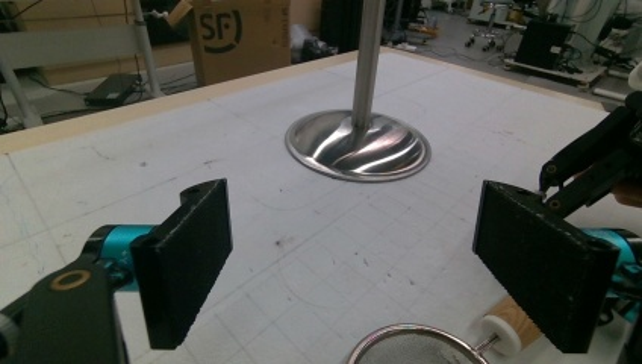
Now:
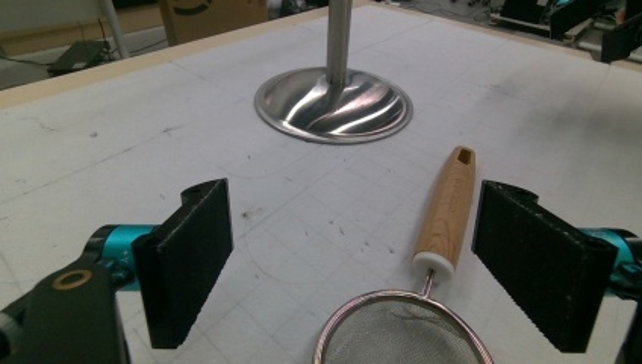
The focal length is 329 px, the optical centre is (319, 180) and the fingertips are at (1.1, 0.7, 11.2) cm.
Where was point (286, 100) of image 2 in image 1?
[314, 139]
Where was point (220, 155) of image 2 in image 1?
[255, 187]
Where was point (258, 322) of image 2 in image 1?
[291, 340]
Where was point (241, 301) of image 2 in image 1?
[276, 320]
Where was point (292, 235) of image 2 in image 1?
[321, 264]
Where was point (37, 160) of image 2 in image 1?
[95, 184]
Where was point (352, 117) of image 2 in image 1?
[374, 157]
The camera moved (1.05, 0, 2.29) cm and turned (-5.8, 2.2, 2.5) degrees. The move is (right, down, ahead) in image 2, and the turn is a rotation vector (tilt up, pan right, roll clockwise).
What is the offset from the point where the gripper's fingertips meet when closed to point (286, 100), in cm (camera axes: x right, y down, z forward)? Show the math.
Match in image 1: (314, 139)
Lens distortion: small
Without the rotation = (314, 139) rotated by (5.8, -2.2, -2.5) degrees = (299, 105)
Disparity in x = 299 - 286 = 13 px
Pixels from centre = 299 - 319 = -20 px
Depth = (focal length * move right - pixels from centre * move ahead) / disparity = (329 * 1.05 - (-20) * 2.29) / 13 = (345.45 - (-45.8)) / 13 = 391.25 / 13 = 30.1 cm
Right of the camera = (x - centre x) * depth / focal length = (286 - 319) * 30.1 / 329 = -3.0 cm
Down from the camera = (y - centre y) * depth / focal length = (100 - 180) * 30.1 / 329 = -7.3 cm
Offset = (right, down, depth) - fingertips = (-3.0, -7.3, 30.1) - (1.1, 0.7, 11.2) = (-4.1, -8.0, 18.9) cm
Between the fingers? no
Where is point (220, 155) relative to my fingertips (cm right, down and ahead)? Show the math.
Match in image 1: (255, 187)
Lens distortion: small
Without the rotation = (255, 187) rotated by (5.8, -2.2, -2.5) degrees = (241, 157)
Disparity in x = 241 - 220 = 21 px
Pixels from centre = 241 - 319 = -78 px
Depth = (focal length * move right - pixels from centre * move ahead) / disparity = (329 * 1.05 - (-78) * 2.29) / 21 = (345.45 - (-178.62)) / 21 = 524.07 / 21 = 25.0 cm
Right of the camera = (x - centre x) * depth / focal length = (220 - 319) * 25.0 / 329 = -7.5 cm
Down from the camera = (y - centre y) * depth / focal length = (155 - 180) * 25.0 / 329 = -1.9 cm
Offset = (right, down, depth) - fingertips = (-7.5, -1.9, 25.0) - (1.1, 0.7, 11.2) = (-8.6, -2.6, 13.8) cm
Between the fingers? no
